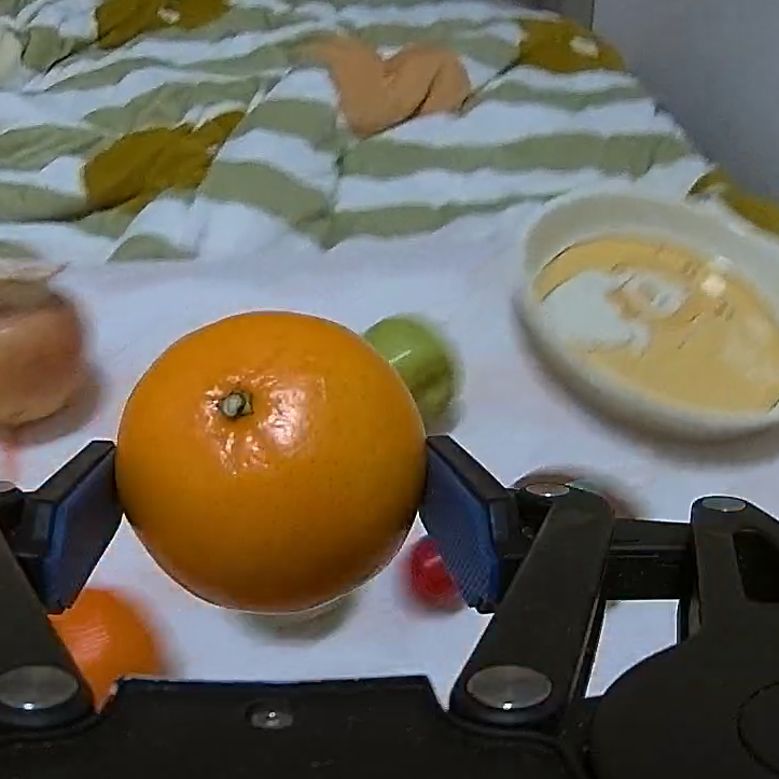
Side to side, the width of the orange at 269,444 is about 2.1 in.
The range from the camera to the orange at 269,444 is 4.9 in.
